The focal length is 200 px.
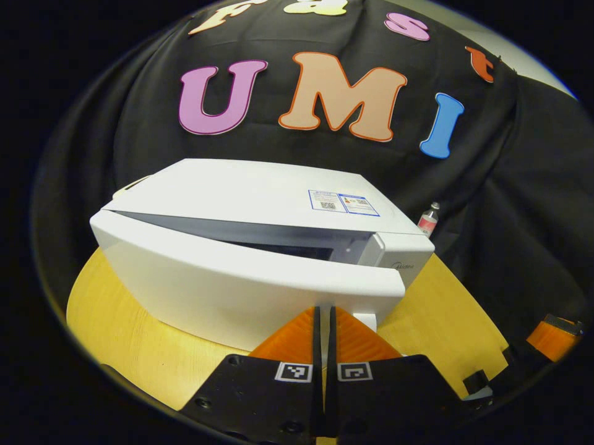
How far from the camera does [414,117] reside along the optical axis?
48.1 centimetres

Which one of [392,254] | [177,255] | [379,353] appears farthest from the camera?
[392,254]

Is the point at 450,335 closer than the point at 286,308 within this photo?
No

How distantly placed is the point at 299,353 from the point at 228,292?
0.246 ft

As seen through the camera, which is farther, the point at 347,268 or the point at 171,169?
the point at 171,169

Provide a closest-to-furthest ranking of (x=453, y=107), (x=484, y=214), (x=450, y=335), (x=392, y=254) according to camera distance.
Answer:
(x=392, y=254), (x=450, y=335), (x=453, y=107), (x=484, y=214)

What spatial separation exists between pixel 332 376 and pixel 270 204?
185 millimetres

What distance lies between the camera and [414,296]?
380 millimetres

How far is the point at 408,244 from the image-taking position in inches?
6.82

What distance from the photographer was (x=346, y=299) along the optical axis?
12.6cm

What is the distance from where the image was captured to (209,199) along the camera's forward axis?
0.674 feet

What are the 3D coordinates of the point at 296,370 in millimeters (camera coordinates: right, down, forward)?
(-4, 70, 61)

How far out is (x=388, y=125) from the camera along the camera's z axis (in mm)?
505

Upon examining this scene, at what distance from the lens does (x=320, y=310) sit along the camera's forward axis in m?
0.14

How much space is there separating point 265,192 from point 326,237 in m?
0.10

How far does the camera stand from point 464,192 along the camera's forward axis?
611 mm

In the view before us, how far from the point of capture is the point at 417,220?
68.8 cm

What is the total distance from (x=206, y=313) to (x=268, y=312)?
6.9 cm

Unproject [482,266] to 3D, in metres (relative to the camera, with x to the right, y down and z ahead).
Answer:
(0.834, 0.228, 0.579)

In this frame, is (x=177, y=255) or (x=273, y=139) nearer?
(x=177, y=255)

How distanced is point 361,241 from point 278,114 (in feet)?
1.69

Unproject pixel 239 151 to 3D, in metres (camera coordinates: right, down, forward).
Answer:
(-0.191, -0.255, 0.576)

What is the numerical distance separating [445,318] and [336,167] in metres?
0.58
